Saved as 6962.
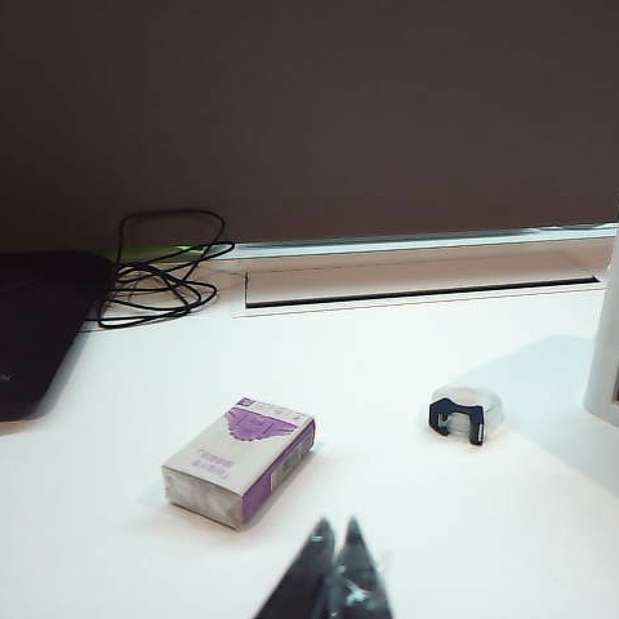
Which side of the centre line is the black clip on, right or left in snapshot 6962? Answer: right
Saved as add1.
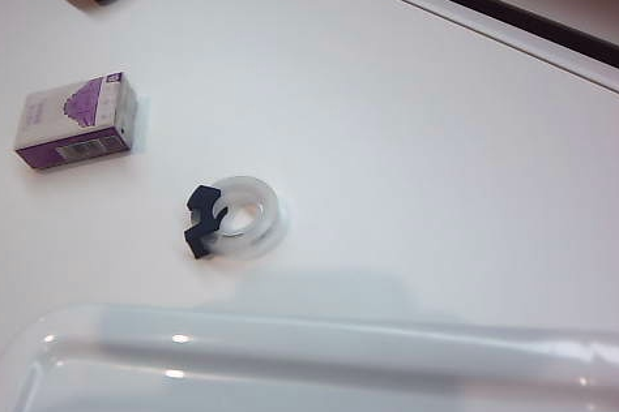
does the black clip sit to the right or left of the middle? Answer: left
